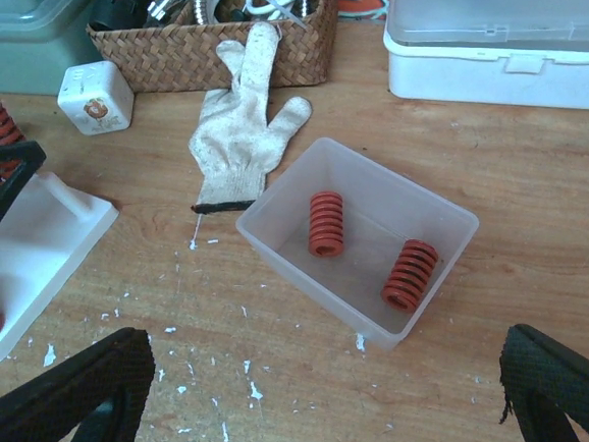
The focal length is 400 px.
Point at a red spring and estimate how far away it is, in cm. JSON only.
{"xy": [413, 269], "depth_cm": 30.4}
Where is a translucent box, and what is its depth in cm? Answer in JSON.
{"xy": [390, 210], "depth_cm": 33.6}
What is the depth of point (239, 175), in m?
0.40
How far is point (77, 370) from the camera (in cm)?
7.0
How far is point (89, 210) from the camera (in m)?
0.38
